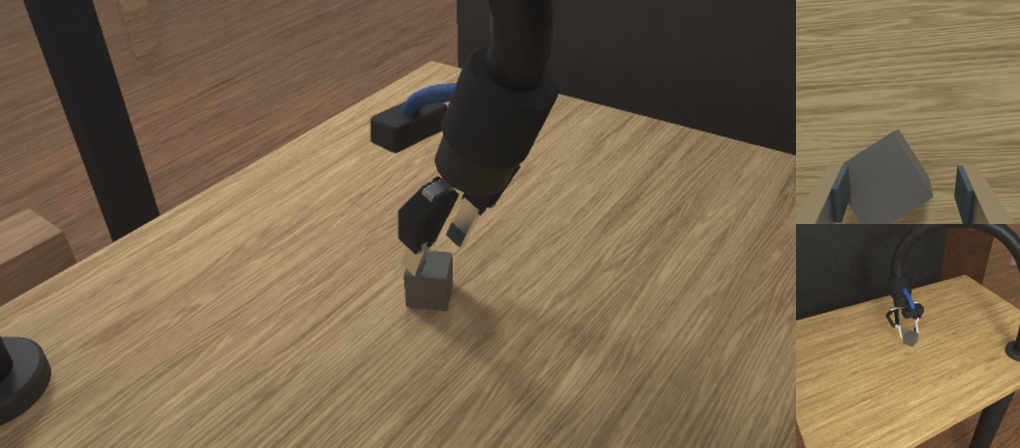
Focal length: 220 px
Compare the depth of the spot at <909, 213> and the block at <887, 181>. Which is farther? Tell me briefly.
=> The spot at <909, 213>, by depth.
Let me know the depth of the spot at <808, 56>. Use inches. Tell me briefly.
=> Maybe 5.9 inches.
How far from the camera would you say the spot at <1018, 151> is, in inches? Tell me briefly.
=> Depth: 5.6 inches.
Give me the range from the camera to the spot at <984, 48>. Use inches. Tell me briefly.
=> Roughly 5.7 inches from the viewpoint.
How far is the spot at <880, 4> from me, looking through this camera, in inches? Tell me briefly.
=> 5.9 inches, roughly.
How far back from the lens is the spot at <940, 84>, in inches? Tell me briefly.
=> I'd estimate 5.7 inches.
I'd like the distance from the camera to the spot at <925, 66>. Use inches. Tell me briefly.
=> Its depth is about 5.8 inches.
